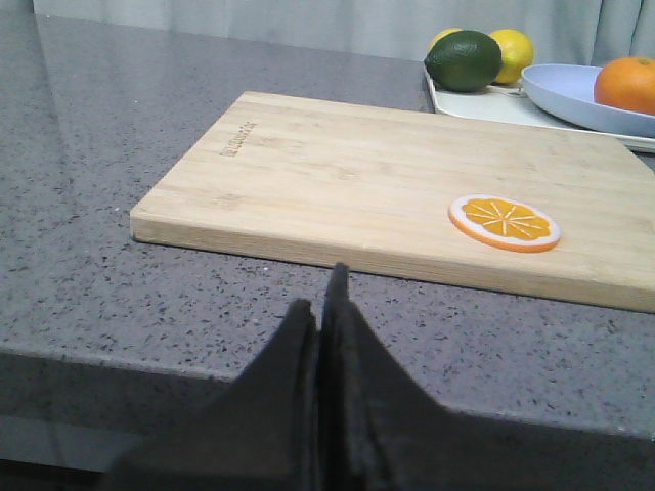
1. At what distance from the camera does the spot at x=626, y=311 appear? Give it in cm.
Around 24.7 centimetres.
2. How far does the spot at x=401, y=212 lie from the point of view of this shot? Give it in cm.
The depth is 28.1 centimetres.
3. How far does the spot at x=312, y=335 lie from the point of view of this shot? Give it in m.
It's about 0.115 metres away.
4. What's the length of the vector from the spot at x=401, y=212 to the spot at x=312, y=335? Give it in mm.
Roughly 175 millimetres in a straight line.
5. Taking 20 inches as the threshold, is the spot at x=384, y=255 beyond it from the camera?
No.
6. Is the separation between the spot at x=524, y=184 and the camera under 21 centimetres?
No.
